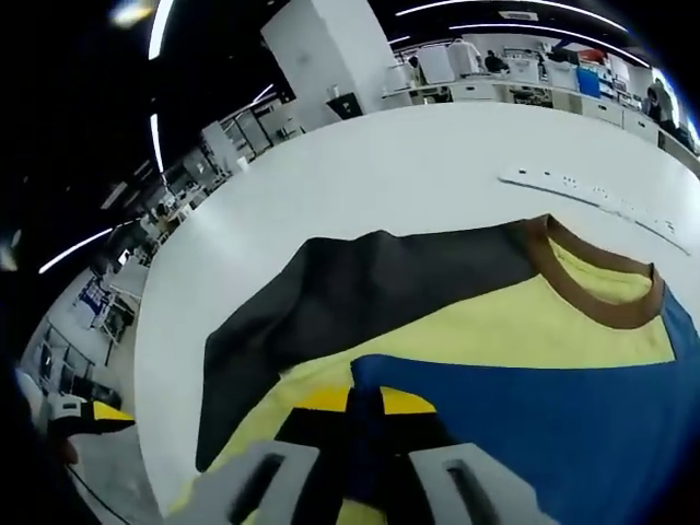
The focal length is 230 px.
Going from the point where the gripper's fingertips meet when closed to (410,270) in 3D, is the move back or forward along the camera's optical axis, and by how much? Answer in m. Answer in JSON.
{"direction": "forward", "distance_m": 0.042}

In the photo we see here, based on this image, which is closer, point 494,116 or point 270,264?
point 270,264

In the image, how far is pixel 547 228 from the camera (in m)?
0.13

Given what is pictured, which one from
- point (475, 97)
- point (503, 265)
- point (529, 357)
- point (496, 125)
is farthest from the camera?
point (475, 97)

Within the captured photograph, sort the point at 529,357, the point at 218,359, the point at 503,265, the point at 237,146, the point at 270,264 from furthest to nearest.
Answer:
the point at 237,146
the point at 270,264
the point at 218,359
the point at 503,265
the point at 529,357

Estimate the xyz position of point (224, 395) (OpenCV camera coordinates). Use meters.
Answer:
(-0.118, 0.100, 0.155)

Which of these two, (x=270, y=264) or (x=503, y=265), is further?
(x=270, y=264)

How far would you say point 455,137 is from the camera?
0.34 meters

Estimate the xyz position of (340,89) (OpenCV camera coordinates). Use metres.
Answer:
(-0.218, -2.019, 1.815)

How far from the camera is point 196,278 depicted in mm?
347

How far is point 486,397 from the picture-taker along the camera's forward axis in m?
0.09

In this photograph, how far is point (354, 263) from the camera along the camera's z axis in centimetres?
19.4

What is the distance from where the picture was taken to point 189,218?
39.06 inches

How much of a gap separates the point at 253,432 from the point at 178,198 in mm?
4961

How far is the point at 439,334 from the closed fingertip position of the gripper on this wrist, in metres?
0.04

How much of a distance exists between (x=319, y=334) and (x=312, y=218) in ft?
0.62

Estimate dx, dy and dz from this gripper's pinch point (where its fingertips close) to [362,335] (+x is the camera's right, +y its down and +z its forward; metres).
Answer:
(-0.010, -0.019, 0.022)

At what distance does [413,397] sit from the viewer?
9.3cm

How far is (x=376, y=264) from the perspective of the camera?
0.18m

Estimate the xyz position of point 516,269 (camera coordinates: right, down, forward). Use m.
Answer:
(0.107, -0.007, 0.133)

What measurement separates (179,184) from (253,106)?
8.911 feet

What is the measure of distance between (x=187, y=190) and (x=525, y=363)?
17.211 feet

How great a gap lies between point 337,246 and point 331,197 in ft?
0.47

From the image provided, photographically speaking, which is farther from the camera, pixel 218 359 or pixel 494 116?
pixel 494 116

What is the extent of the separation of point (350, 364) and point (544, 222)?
0.17m

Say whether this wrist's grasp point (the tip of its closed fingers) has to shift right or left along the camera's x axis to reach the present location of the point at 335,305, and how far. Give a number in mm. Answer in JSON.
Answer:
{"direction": "left", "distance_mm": 31}

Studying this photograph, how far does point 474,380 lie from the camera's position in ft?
0.34
